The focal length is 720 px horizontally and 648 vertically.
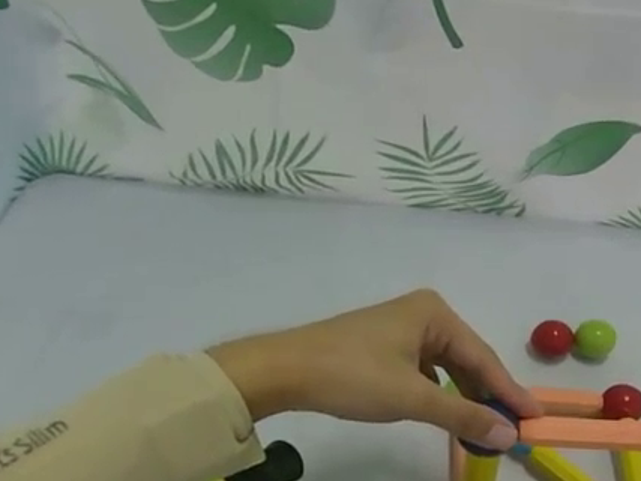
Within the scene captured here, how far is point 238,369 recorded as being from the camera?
0.329 metres

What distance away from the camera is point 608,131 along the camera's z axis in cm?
60.0

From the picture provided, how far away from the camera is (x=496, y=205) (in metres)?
0.703

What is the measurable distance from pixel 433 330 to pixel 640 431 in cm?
12.6

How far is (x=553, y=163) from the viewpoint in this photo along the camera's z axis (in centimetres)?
63.9

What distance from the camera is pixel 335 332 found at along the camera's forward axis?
13.51 inches

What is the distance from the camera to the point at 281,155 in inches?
26.82

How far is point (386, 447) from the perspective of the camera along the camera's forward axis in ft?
1.619

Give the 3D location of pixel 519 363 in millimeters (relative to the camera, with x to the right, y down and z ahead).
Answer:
(160, 109, 564)

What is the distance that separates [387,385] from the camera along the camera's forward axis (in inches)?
12.85

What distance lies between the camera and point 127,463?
30.2 centimetres

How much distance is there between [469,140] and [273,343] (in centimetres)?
37.1

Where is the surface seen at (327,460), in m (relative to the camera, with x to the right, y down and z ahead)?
(0.003, 0.163, 0.480)

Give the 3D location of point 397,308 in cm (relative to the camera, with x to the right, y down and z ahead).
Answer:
(3.7, 3.6, 35.2)

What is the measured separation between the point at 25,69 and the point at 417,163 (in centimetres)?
33.0
